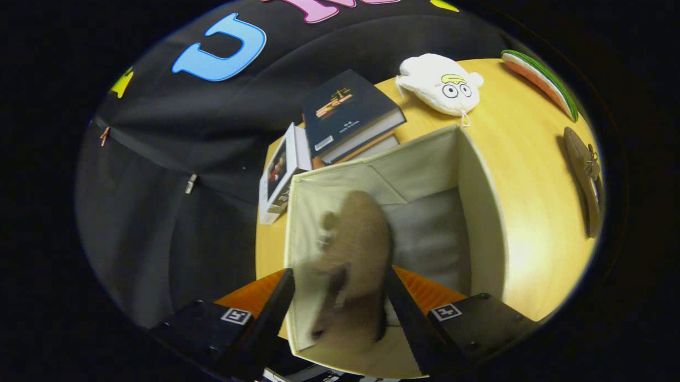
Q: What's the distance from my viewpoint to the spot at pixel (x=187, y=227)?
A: ~23.2 in
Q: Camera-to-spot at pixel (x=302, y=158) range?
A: ~14.6 in
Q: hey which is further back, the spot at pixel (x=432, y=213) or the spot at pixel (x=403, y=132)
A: the spot at pixel (x=403, y=132)
